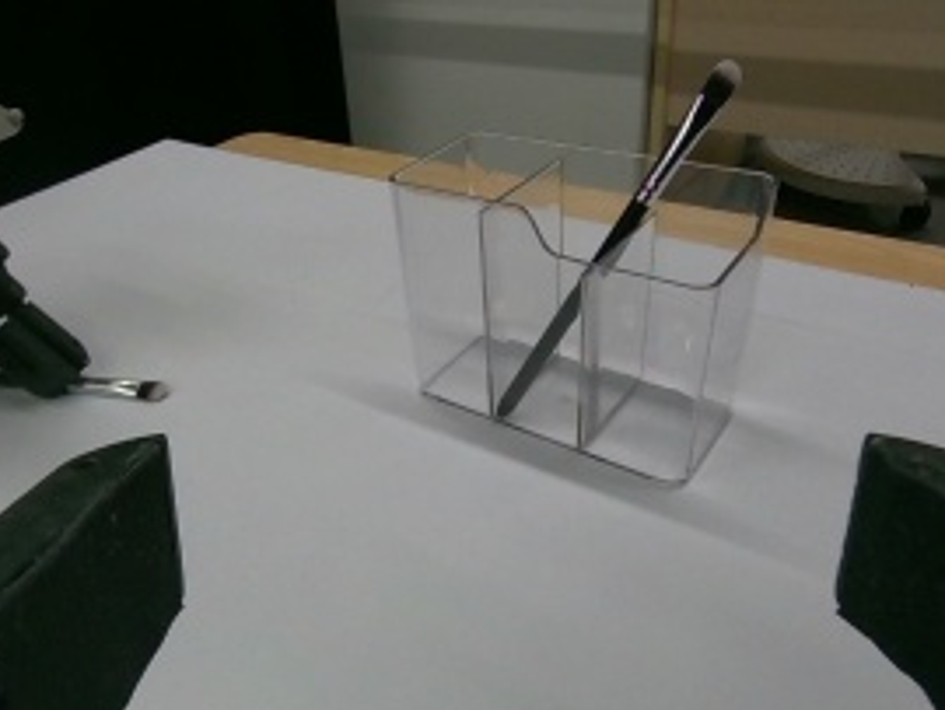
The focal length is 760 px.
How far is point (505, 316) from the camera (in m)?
0.287
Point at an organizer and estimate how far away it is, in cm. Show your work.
Position in the image: (474, 288)
Edges: (532, 433), (590, 149)
Apparent size = √((590 - 532)² + (433 - 149)²) = 290 px
True size ≈ 11.4 cm
Depth = focal length · true size / apparent size = 760 · 11.4 / 290 = 29.9 cm
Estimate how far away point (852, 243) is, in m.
0.462
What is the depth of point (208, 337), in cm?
40.5
